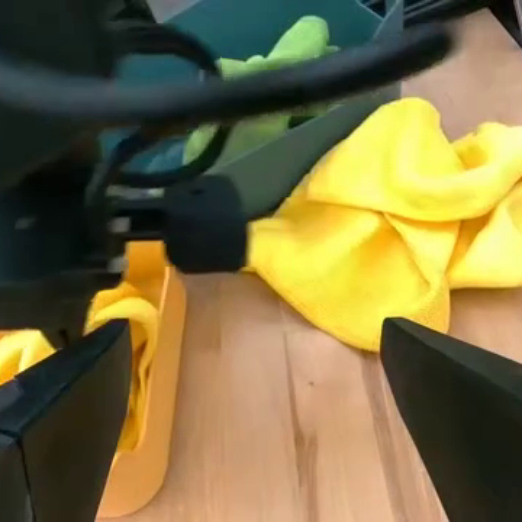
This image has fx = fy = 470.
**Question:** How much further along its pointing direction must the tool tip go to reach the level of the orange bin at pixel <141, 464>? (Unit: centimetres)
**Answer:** The remaining forward travel before the fingers are even with the orange bin at pixel <141, 464> is 12.0cm.

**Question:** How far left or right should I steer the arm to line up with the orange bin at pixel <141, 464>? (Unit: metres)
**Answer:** The lateral move that lines the hand up with the orange bin at pixel <141, 464> is 0.053m left.

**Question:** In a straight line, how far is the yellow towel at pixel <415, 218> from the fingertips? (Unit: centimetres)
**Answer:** The distance separating the yellow towel at pixel <415, 218> from the fingertips is 22.9cm.

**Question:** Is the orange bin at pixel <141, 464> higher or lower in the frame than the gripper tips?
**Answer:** The orange bin at pixel <141, 464> is lower in the frame.

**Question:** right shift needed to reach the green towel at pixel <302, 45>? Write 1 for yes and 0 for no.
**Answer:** 1

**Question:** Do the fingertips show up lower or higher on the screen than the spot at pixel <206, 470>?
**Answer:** In the image, the fingertips appear higher than the spot at pixel <206, 470>.

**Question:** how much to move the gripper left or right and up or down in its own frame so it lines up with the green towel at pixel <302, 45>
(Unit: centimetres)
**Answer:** Aligning the claw with the green towel at pixel <302, 45> in the gripper's frame takes 5.5cm right and 9.1cm up.

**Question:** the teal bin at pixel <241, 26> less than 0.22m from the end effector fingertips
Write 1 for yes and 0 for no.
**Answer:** 0

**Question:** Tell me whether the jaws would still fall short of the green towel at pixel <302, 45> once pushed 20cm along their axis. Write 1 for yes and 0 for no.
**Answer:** 1

